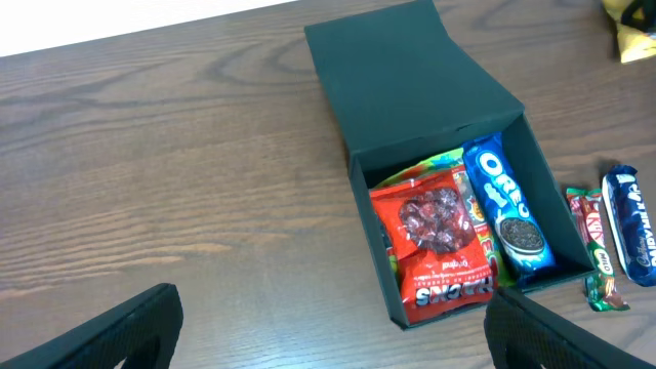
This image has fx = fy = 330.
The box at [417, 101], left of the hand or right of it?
Right for the box at [417, 101].
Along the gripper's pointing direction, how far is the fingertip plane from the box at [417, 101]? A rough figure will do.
That'd be 13 inches.
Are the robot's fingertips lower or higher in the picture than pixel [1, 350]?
In the picture, the robot's fingertips appear higher than pixel [1, 350].
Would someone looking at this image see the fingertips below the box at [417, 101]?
Yes.
